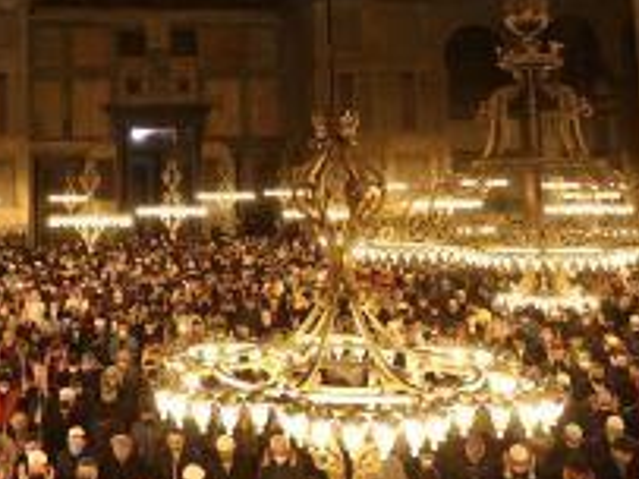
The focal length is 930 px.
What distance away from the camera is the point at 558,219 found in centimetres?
763

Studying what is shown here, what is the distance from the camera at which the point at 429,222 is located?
7.47 metres

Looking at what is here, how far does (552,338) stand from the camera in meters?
9.63

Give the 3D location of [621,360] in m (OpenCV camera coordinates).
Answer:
(2.40, 0.96, 8.69)

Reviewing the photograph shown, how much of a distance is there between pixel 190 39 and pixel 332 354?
63.1 feet

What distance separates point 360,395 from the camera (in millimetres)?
3356

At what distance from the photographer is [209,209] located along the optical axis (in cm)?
2004

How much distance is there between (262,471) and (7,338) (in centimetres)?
454

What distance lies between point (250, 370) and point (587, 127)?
20.6 metres

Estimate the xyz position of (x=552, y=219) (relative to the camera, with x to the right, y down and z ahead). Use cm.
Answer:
(167, -19, 761)

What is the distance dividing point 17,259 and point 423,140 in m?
9.92

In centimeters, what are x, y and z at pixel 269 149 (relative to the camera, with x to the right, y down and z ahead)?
(-130, -220, 2270)

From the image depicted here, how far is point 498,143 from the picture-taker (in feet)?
20.3

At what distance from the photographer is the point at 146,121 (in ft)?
70.8

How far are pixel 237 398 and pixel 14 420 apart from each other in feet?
11.8

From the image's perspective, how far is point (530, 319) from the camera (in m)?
10.4

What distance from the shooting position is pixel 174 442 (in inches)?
240
